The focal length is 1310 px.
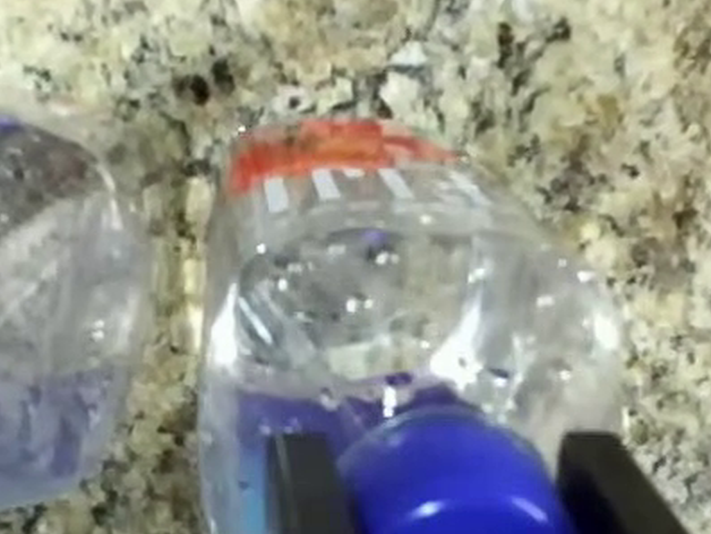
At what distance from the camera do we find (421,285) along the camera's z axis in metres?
0.184

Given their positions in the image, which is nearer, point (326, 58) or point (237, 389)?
point (237, 389)

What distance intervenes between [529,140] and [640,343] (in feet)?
0.195

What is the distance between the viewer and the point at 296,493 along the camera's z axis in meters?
0.154

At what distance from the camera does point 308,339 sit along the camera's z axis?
0.606 feet

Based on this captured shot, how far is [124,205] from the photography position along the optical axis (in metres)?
0.203

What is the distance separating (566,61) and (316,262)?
16.1cm

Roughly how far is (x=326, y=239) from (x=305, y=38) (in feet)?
0.467

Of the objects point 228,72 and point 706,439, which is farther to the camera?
point 706,439

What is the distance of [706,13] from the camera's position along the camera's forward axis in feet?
1.095

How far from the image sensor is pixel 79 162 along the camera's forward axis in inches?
7.81

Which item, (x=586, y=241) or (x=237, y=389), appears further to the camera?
(x=586, y=241)

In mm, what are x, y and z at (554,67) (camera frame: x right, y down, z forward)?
(47, -48, 332)

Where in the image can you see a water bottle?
(400, 266)

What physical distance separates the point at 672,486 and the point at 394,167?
0.162 m

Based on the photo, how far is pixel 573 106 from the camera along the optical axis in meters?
0.334

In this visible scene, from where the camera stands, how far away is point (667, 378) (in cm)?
34.6

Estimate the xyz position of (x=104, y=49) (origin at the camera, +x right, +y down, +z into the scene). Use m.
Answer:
(-0.061, -0.053, 0.320)
